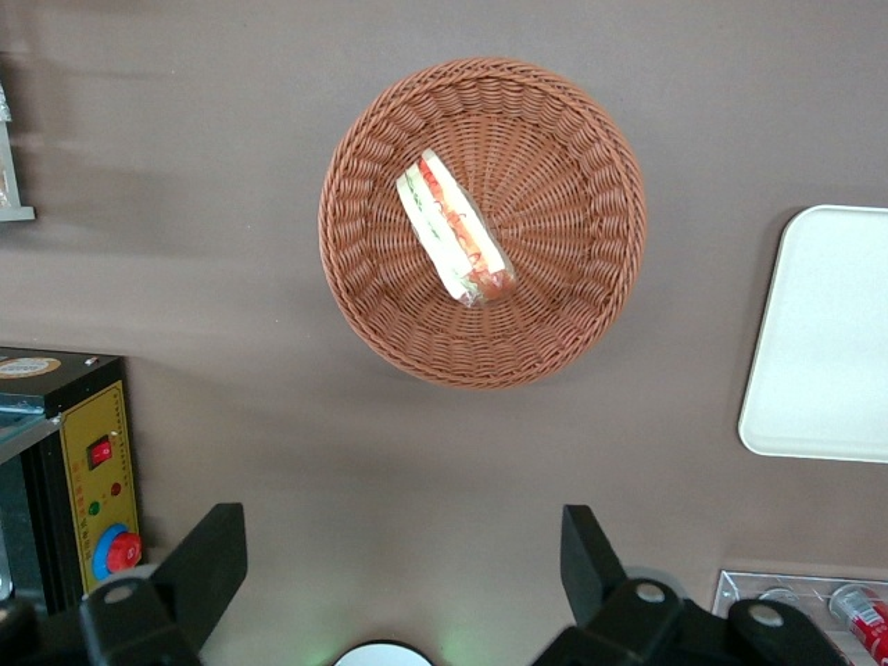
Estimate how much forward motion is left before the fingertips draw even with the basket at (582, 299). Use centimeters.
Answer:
36.8 centimeters.
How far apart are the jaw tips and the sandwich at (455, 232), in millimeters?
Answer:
About 306 millimeters from the sandwich at (455, 232).
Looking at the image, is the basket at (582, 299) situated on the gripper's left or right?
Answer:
The basket at (582, 299)? right.
